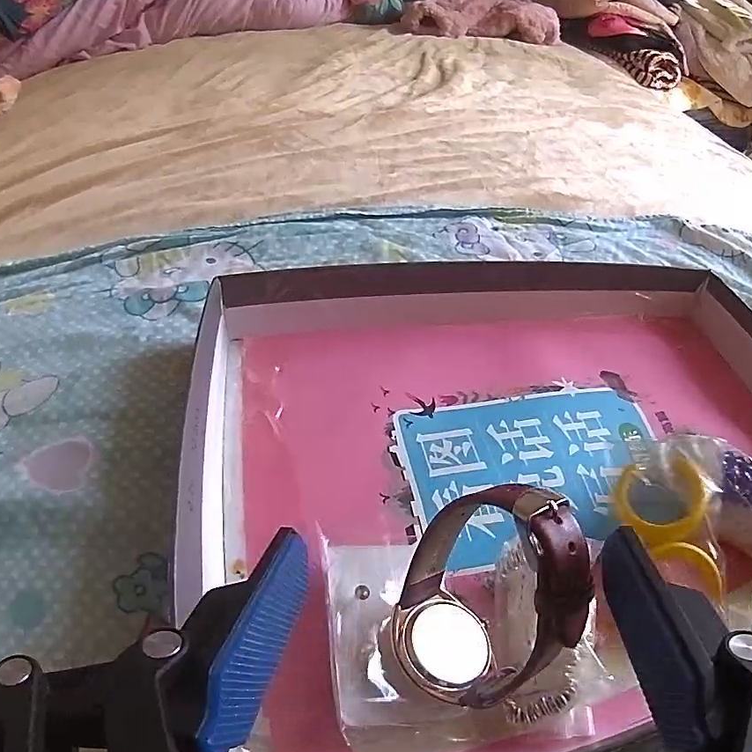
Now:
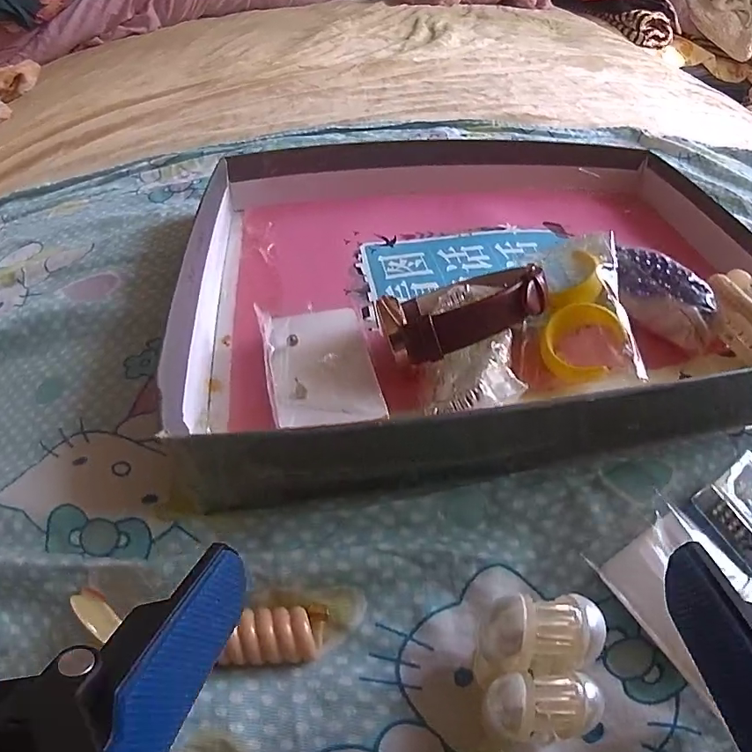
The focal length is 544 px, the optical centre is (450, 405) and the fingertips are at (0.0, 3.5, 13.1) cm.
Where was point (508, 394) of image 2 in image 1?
[600, 690]
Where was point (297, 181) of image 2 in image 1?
[309, 307]
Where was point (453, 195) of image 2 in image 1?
[494, 327]
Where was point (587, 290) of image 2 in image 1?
[685, 526]
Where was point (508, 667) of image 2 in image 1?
out of view
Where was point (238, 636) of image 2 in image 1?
out of view
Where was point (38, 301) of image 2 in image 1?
out of view
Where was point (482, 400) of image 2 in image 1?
[569, 703]
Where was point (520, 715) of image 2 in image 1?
out of view
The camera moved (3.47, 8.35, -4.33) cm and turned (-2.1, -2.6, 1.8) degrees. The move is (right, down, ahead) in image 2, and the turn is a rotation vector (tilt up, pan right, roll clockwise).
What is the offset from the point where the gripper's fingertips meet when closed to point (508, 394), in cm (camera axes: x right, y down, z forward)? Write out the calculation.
Same point in image 1: (600, 690)
Lens distortion: too large to triangulate
Depth ≈ 19.1 cm
Right of the camera = (x - centre x) * depth / focal length = (508 - 450) * 19.1 / 544 = 2.0 cm
Down from the camera = (y - centre y) * depth / focal length = (394 - 405) * 19.1 / 544 = -0.4 cm
Offset = (right, down, depth) - fingertips = (2.0, -0.4, 19.1) - (0.0, 3.5, 13.1) = (2.0, -3.9, 6.0) cm
Between the fingers? no
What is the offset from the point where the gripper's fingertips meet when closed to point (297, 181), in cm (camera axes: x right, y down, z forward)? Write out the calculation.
Same point in image 1: (309, 307)
Lens distortion: too large to triangulate
Depth ≈ 31.0 cm
Right of the camera ≈ -9.6 cm
Down from the camera ≈ -14.0 cm
Offset = (right, down, depth) - fingertips = (-9.6, -14.0, 31.0) - (0.0, 3.5, 13.1) = (-9.6, -17.5, 17.9) cm
Between the fingers? no
